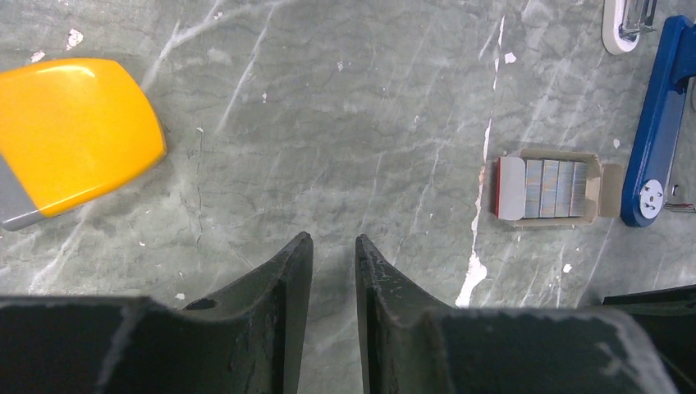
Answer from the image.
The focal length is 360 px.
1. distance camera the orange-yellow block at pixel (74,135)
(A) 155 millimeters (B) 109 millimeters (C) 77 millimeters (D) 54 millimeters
B
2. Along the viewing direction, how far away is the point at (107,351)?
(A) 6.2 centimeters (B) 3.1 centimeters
B
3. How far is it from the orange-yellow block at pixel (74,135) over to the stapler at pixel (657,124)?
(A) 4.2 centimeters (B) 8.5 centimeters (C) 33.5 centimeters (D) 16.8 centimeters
C
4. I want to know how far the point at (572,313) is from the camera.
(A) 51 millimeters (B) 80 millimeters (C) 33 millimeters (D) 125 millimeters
C
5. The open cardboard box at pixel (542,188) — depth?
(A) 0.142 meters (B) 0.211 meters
B
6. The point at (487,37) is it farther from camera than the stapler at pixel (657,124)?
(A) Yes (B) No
B
